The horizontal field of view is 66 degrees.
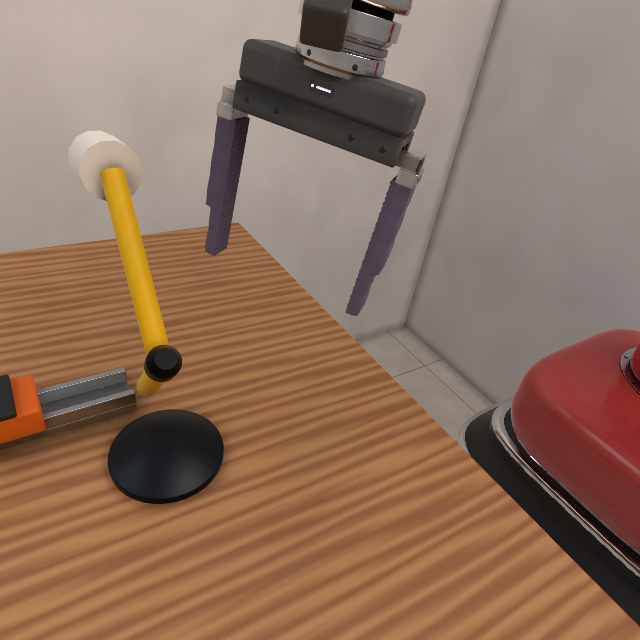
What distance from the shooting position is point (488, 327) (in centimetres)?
180.0

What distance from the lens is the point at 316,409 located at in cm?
61.6

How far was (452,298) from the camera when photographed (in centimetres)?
191.8

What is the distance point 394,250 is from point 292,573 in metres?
1.54

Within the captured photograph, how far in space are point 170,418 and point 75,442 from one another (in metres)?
0.10

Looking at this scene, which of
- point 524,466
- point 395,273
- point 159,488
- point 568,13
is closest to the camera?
point 159,488

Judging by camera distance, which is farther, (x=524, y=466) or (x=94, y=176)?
(x=524, y=466)

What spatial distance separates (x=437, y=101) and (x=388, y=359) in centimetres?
96.6

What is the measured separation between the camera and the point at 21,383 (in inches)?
20.44

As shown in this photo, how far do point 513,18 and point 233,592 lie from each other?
5.486ft

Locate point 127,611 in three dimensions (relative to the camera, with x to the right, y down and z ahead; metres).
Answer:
(-0.159, 0.241, 0.404)

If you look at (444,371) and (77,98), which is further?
(444,371)

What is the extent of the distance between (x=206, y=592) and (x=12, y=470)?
0.24 meters

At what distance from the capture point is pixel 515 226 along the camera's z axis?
1.61 metres

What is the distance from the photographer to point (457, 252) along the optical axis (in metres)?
1.84

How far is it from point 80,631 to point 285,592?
0.544 feet

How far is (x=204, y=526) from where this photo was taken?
18.58 inches

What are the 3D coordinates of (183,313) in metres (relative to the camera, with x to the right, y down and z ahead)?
(-0.206, -0.010, 0.738)

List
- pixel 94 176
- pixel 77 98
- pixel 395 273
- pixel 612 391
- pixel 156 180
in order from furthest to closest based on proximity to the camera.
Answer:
1. pixel 395 273
2. pixel 156 180
3. pixel 77 98
4. pixel 612 391
5. pixel 94 176

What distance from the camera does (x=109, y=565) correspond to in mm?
431

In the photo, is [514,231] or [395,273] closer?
[514,231]

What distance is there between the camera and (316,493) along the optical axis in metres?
0.52

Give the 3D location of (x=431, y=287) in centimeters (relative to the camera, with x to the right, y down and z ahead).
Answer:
(45.7, -13.3, 200.2)
